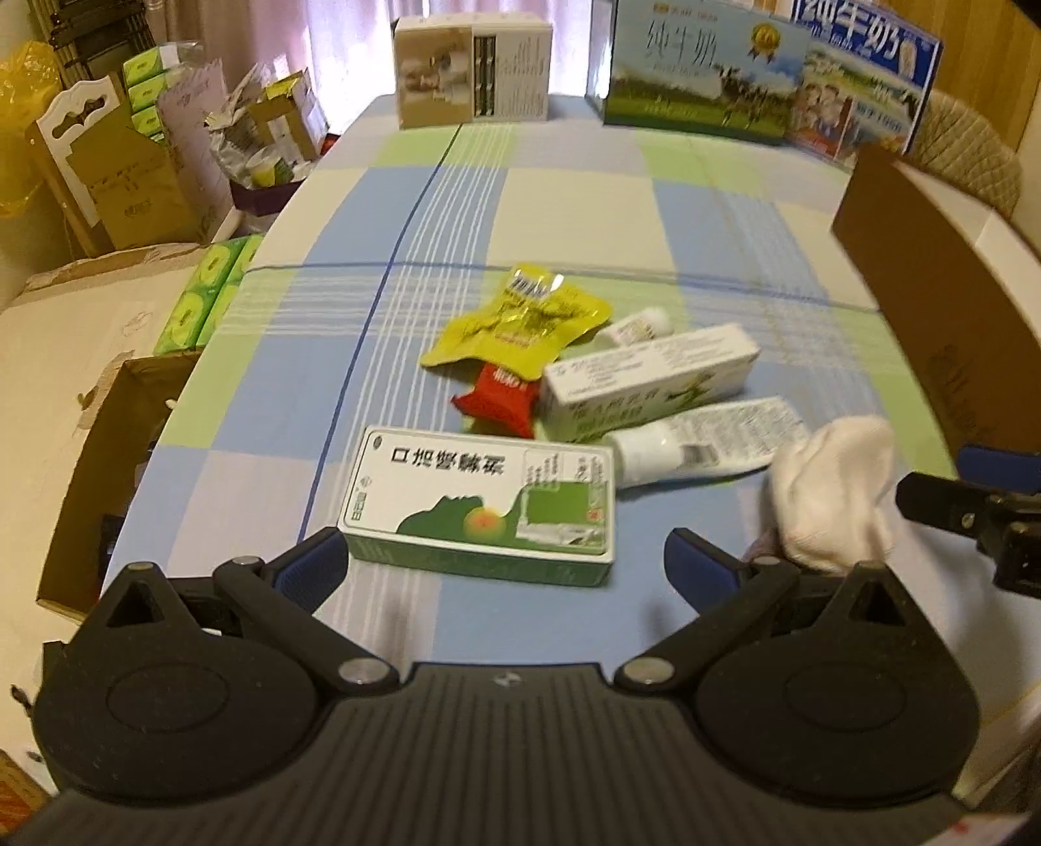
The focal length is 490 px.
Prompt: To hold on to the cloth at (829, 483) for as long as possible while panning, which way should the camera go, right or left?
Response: Right.

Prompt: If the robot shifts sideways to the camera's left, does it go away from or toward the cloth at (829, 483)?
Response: Away from.

